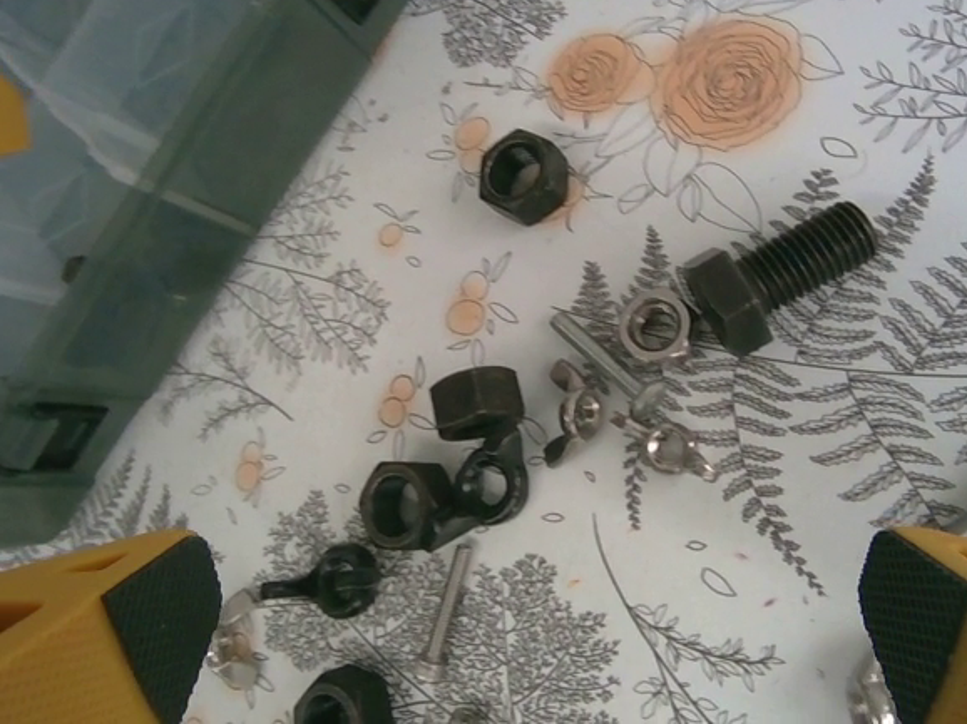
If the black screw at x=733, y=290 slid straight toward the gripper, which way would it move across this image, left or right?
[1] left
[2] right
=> [1] left
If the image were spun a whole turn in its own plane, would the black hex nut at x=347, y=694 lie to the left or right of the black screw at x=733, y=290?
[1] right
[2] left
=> [2] left
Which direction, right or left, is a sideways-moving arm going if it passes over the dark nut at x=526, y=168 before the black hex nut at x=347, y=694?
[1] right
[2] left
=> [2] left
